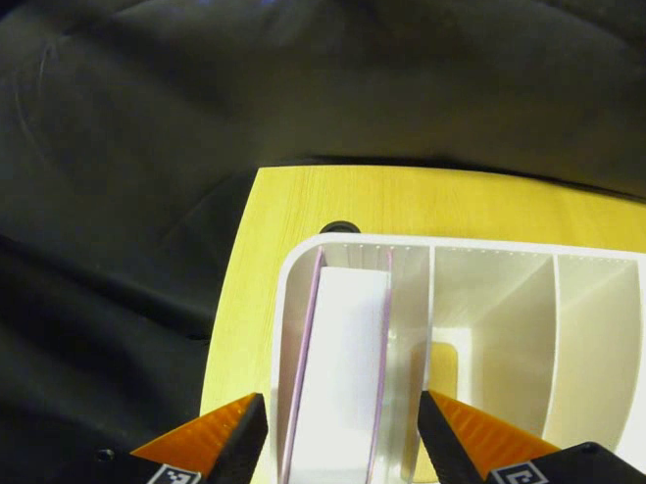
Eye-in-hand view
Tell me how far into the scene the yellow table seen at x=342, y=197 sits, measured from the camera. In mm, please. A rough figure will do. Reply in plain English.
I'd say 361 millimeters.
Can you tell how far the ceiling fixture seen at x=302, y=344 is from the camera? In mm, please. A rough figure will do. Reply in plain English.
I don't see the ceiling fixture anywhere in the frame.
